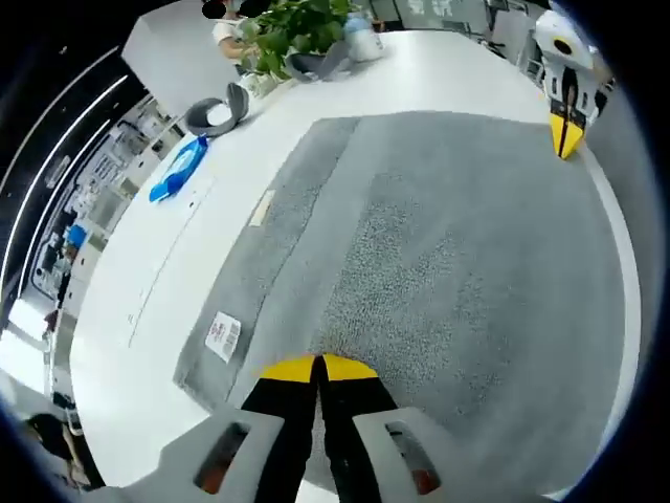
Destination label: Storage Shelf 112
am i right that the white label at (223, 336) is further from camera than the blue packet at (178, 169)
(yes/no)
No.
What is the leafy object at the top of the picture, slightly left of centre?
It is a green plant.
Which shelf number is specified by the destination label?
The destination label specifies shelf number 112.
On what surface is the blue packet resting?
The blue packet is resting on the white table.
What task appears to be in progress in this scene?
The robot appears to be handling or folding a piece of cloth laid out on a table.
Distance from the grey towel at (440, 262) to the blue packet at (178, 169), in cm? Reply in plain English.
They're about 48 cm apart.
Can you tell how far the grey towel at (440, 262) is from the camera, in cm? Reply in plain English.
I'd estimate 13 cm.
